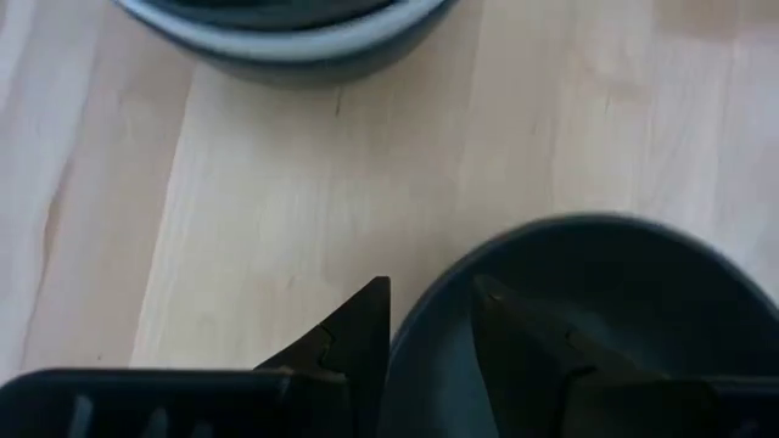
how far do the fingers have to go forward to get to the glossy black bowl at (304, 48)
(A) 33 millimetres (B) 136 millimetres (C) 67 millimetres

A

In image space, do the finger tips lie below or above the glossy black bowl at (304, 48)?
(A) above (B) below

B

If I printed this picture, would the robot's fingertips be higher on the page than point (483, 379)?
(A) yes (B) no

A

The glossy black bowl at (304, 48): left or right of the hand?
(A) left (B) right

A

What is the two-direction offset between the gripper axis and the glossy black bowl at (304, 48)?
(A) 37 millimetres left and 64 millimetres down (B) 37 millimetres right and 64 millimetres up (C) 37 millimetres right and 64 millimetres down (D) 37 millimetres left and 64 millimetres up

D

